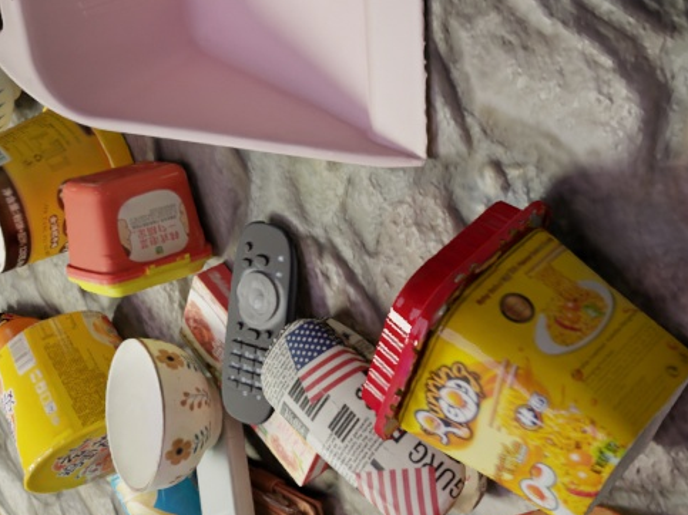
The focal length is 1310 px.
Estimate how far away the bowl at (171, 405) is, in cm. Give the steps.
Edges: (152, 338), (152, 491)
Real span across the view ≈ 11.3 cm
Apparent span = 491 - 338 = 153 px
Distance from the camera = focal length × real span / apparent span = 1310 × 11.3 / 153 = 96.8 cm
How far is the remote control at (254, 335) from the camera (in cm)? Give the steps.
Edges: (269, 222), (247, 424)
Real span across the view ≈ 13.5 cm
Apparent span = √((269 - 247)² + (424 - 222)²) = 203 px
Distance from the camera = focal length × real span / apparent span = 1310 × 13.5 / 203 = 87.1 cm
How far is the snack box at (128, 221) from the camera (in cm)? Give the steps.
Edges: (66, 270), (205, 235)
Real span across the view ≈ 10.0 cm
Apparent span = √((205 - 66)² + (270 - 235)²) = 143 px
Distance from the camera = focal length × real span / apparent span = 1310 × 10.0 / 143 = 91.6 cm
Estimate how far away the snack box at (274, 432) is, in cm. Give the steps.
Edges: (196, 274), (301, 486)
Real span across the view ≈ 16.7 cm
Apparent span = √((301 - 196)² + (486 - 274)²) = 237 px
Distance from the camera = focal length × real span / apparent span = 1310 × 16.7 / 237 = 92.3 cm
